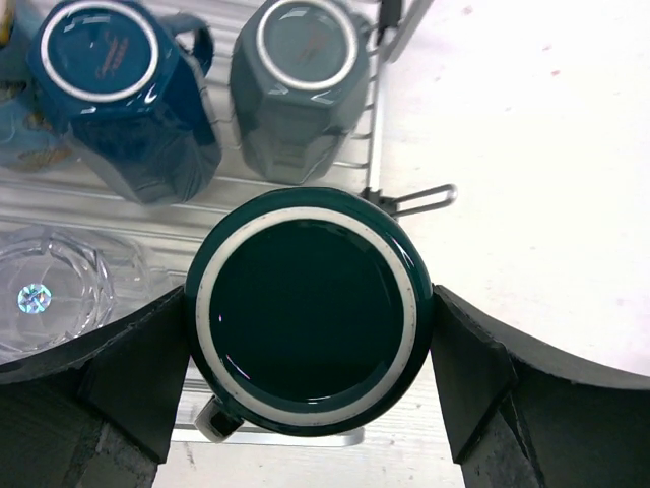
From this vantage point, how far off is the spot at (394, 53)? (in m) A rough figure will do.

0.26 m.

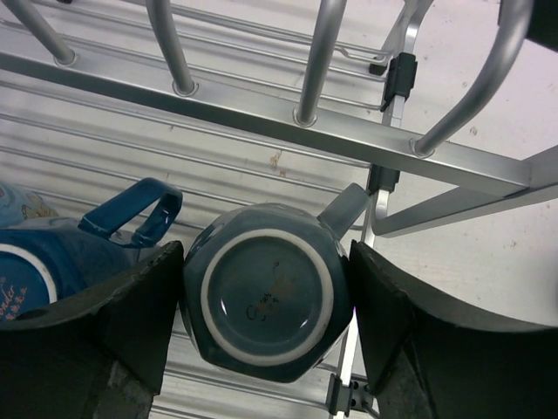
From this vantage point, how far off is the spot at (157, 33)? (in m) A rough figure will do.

0.06 m.

